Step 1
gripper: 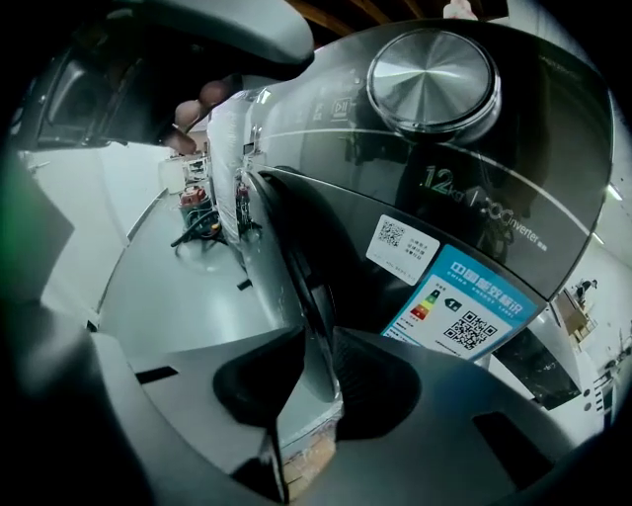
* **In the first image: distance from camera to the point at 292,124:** 0.124m
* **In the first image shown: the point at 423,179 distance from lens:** 0.063m
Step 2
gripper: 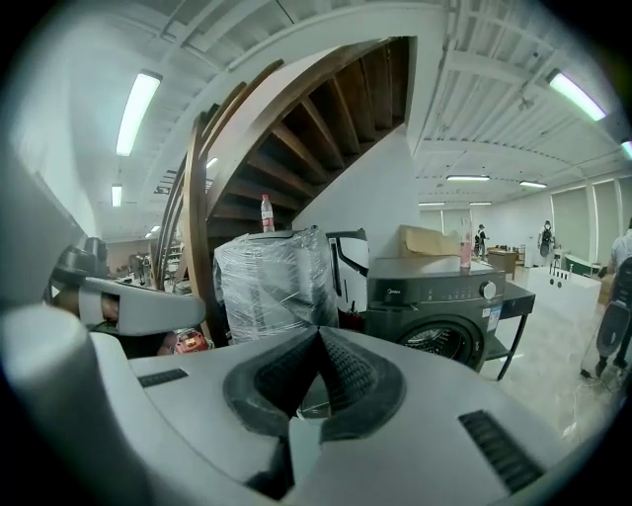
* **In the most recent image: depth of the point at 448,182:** 2.987m
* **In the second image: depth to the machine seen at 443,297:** 0.446m
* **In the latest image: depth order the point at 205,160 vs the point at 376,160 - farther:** the point at 376,160
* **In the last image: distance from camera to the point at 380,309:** 0.556m
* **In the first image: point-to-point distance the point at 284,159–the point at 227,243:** 1.171m
